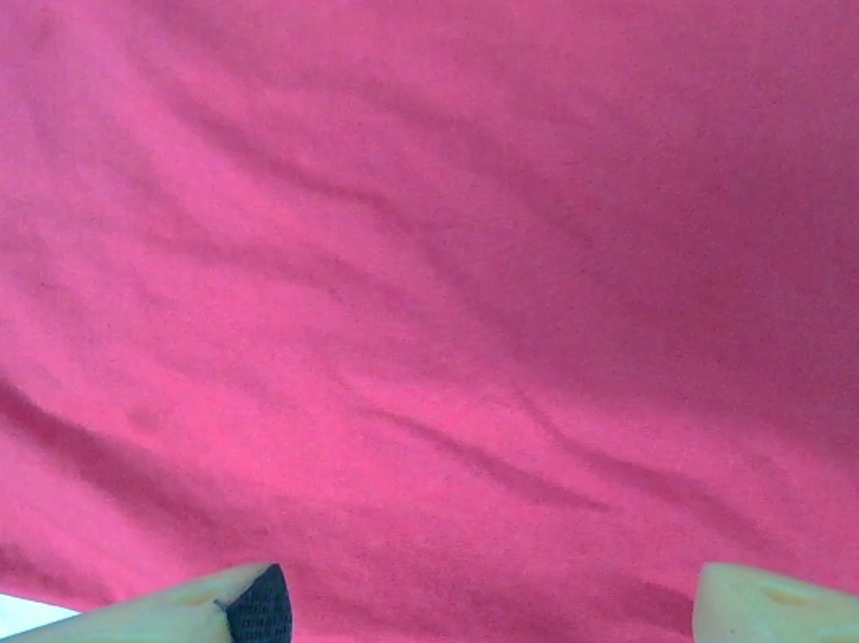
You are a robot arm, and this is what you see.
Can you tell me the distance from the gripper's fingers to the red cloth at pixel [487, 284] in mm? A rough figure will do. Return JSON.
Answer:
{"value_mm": 81}
